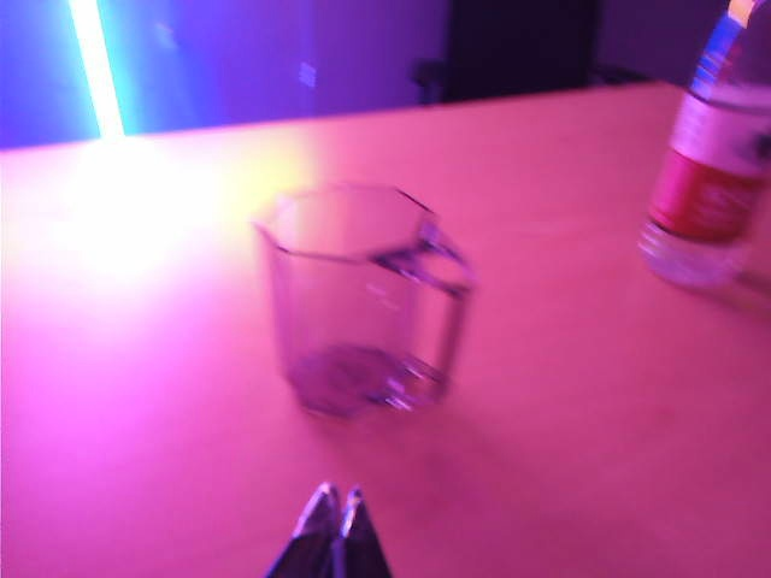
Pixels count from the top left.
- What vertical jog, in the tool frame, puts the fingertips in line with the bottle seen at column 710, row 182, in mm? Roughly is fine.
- Down: 30 millimeters
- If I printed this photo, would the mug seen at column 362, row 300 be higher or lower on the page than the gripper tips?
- Higher
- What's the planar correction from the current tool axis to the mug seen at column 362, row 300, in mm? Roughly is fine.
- Left: 7 millimeters, down: 40 millimeters
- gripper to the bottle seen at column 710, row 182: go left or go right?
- Right
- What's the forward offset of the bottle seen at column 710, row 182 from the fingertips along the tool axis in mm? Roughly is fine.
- 278 millimeters
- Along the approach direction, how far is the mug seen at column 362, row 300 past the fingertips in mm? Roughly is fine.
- 142 millimeters
